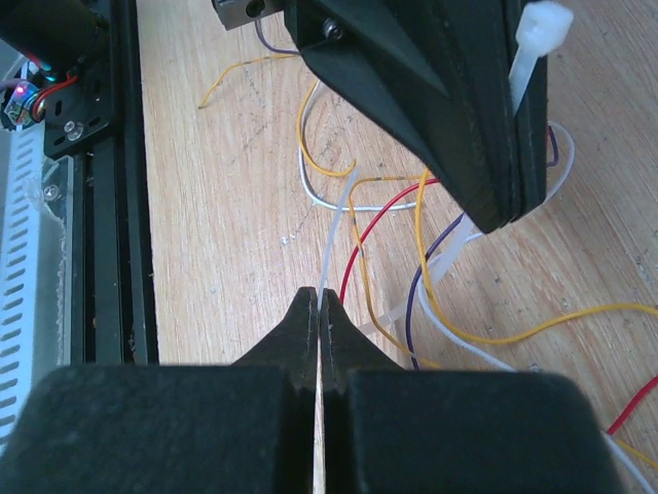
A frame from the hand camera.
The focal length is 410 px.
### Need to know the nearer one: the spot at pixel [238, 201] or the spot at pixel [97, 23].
the spot at pixel [238, 201]

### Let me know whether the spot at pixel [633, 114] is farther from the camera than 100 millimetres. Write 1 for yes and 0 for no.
1

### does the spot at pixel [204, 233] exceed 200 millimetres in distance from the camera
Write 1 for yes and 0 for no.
1

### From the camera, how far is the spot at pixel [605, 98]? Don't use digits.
one hundred eighty-eight millimetres

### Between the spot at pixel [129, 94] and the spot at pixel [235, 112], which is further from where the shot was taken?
the spot at pixel [129, 94]

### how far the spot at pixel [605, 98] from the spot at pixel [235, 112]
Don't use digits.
two hundred eight millimetres

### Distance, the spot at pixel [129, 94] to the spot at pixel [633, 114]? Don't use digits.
three hundred twenty-four millimetres

